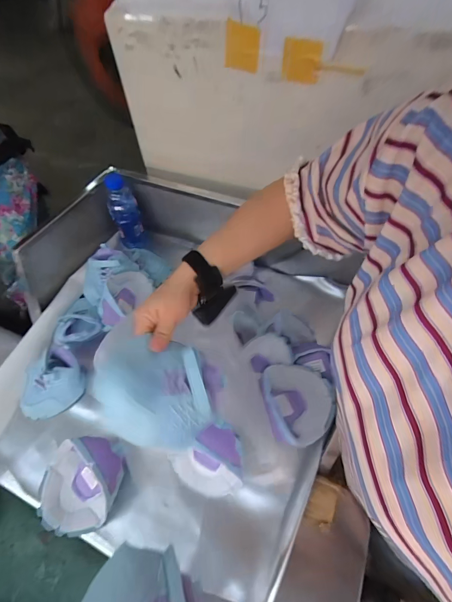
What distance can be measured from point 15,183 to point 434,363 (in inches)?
38.07

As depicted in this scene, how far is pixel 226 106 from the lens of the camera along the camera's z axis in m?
0.59

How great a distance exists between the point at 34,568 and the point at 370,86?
0.94m

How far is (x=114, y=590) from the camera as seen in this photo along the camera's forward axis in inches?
11.26

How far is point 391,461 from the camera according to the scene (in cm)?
23.6

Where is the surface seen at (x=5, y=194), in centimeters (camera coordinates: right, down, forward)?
(-55.7, -26.9, 79.5)

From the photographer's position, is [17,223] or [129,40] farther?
[17,223]

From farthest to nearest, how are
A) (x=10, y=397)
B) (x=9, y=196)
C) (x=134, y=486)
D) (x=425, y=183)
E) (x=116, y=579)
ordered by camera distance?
(x=9, y=196) → (x=10, y=397) → (x=134, y=486) → (x=116, y=579) → (x=425, y=183)

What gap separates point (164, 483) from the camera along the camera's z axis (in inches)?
22.01

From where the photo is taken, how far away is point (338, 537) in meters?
0.60

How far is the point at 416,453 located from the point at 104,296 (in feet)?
2.02

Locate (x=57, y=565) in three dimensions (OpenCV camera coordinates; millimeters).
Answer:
(-277, 436, 518)

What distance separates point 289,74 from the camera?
0.51 m

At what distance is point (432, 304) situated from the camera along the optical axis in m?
0.22

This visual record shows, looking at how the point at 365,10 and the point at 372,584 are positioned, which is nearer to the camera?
the point at 365,10

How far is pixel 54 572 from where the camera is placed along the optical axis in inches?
20.14

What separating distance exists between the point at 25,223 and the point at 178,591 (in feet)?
2.80

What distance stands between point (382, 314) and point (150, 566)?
1.116 feet

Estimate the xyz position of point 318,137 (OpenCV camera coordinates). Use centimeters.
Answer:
(17.1, -30.2, 58.0)

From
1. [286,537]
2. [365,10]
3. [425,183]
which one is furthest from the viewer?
[286,537]

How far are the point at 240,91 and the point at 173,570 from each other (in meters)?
0.70

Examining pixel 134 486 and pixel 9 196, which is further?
pixel 9 196

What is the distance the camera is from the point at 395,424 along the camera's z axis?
0.24 metres
